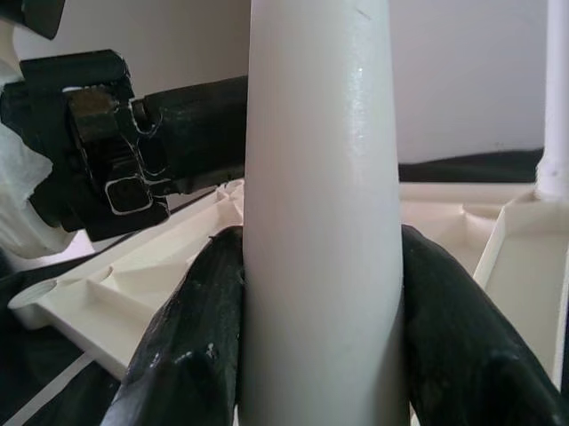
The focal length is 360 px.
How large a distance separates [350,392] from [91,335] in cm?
27.9

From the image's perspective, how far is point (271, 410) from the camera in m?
0.064

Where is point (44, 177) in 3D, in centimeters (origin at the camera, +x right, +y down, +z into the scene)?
(-6.5, -0.8, 9.6)

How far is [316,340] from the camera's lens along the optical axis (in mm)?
63

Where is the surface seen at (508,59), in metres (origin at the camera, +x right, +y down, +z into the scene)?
(0.282, -0.190, 0.450)

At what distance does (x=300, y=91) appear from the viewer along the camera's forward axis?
6.8 centimetres

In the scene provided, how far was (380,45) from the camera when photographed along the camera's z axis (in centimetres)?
7.3

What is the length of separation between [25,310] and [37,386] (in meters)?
0.109

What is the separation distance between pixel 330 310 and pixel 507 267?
0.709 feet

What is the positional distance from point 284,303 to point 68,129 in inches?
2.93

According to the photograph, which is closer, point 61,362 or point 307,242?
point 307,242

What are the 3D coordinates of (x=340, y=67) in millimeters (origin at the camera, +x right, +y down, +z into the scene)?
(11, -27, 68)

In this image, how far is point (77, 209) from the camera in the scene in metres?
0.100

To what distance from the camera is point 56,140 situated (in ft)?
0.311

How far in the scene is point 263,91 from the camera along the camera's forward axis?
0.238ft

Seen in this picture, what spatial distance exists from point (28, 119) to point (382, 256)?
0.096 meters

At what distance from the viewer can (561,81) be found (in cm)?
24.6

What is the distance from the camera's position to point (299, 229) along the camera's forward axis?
0.216 feet

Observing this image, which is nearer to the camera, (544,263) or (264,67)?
(264,67)
